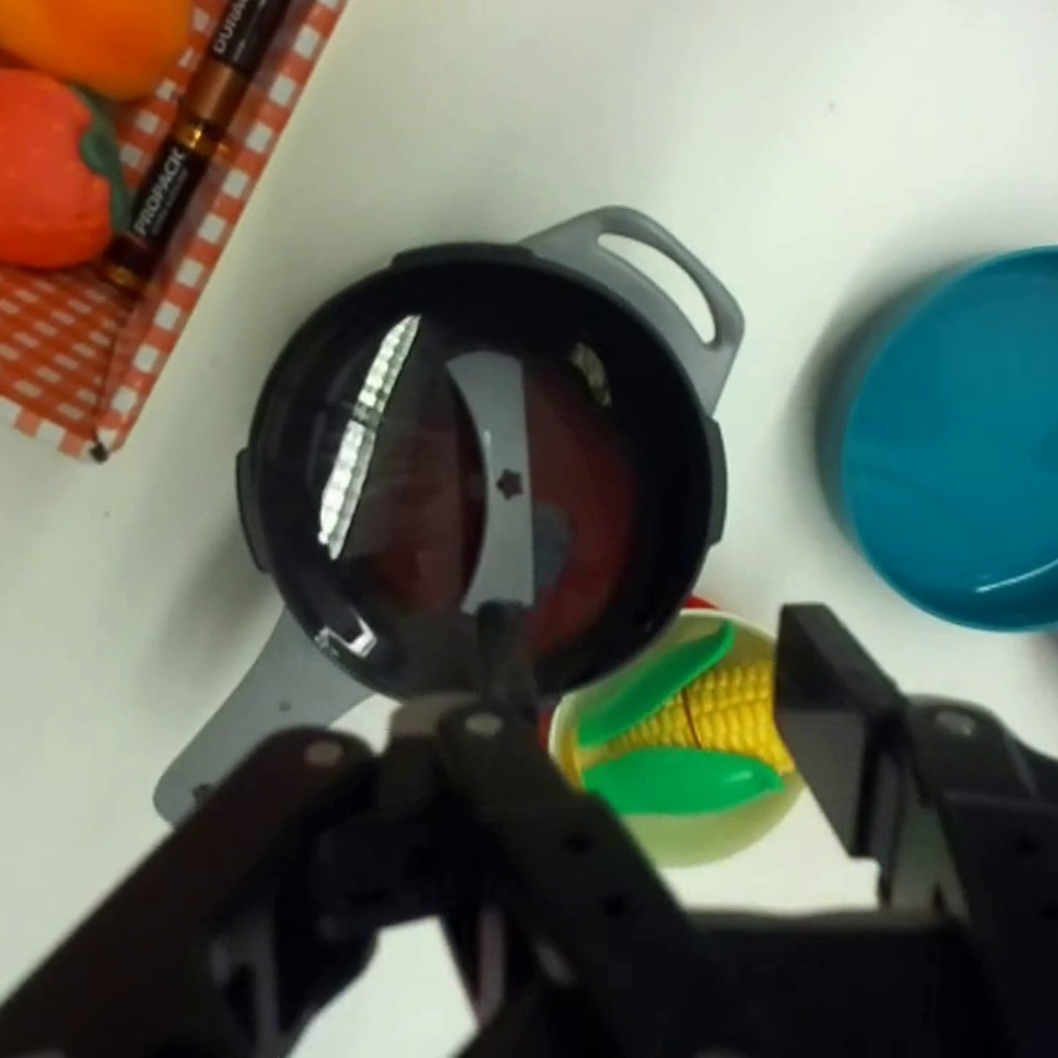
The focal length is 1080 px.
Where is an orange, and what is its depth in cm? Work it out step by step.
Location: (108, 46)
Edge pixels: (8, 49), (182, 49)
Size in the image = 182 - 8 = 174 px
Physical size ≈ 4.2 cm
Distance from the camera = focal length * physical size / size in the image = 1080 * 4.2 / 174 = 26.1 cm
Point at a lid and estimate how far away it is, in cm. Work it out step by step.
Location: (440, 457)
Edge pixels: (253, 443), (635, 499)
Size in the image = sqrt((635 - 253)^2 + (499 - 443)^2) = 386 px
Physical size ≈ 9.7 cm
Distance from the camera = focal length * physical size / size in the image = 1080 * 9.7 / 386 = 27.1 cm
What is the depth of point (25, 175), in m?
0.26
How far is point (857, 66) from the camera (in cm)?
30.7
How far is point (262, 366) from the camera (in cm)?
32.3
